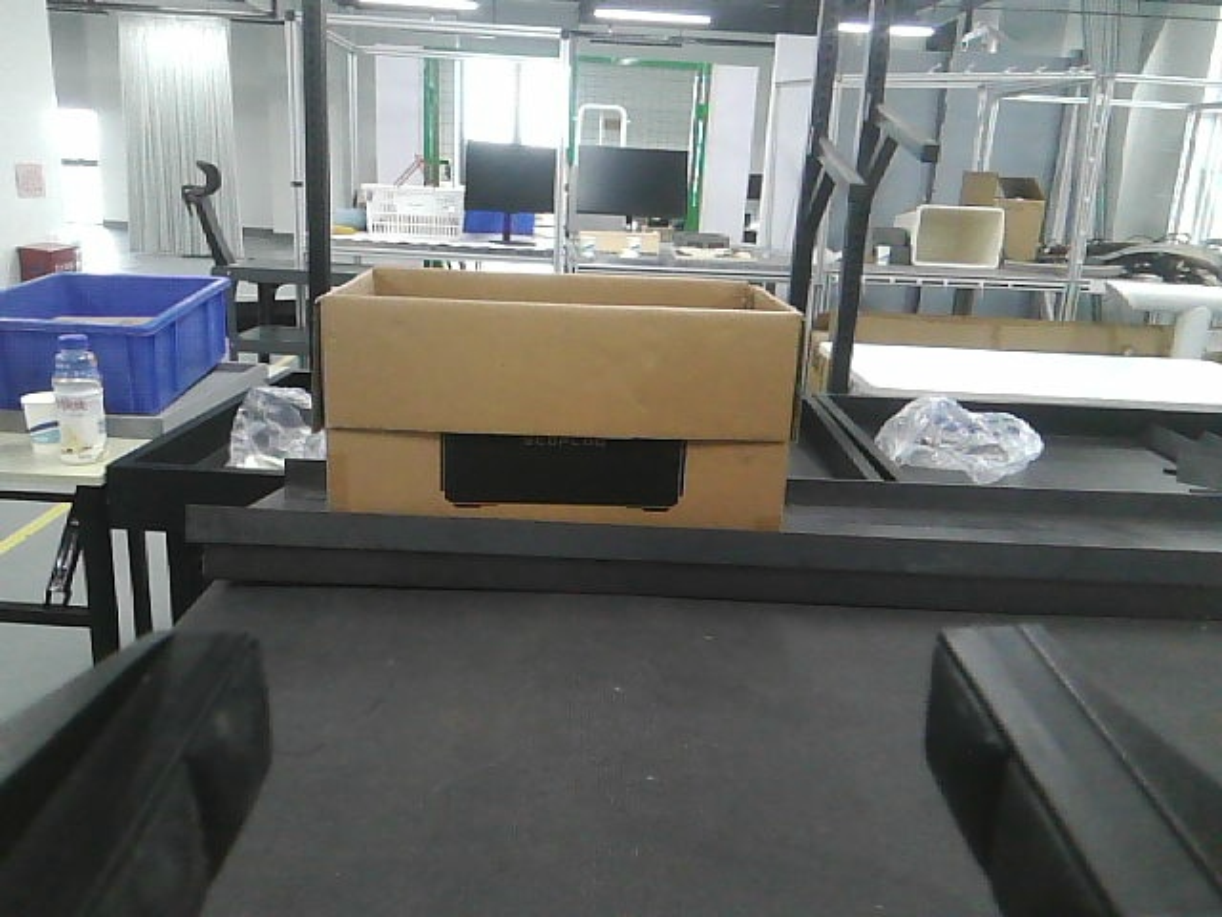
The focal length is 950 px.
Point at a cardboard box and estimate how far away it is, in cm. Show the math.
Pixel: (558, 421)
Edge pixels: (323, 386), (792, 407)
Size in the image = √((792 − 323)² + (407 − 386)²) = 469 px
Physical size ≈ 43.7 cm
Depth = focal length × physical size ÷ size in the image = 950 × 43.7 ÷ 469 = 88.5 cm
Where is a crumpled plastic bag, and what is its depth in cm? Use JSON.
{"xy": [961, 440], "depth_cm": 166.0}
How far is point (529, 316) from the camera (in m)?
0.868
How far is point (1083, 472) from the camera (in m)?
1.703
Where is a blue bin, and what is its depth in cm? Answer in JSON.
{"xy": [105, 329], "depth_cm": 145.2}
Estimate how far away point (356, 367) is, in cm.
87.1
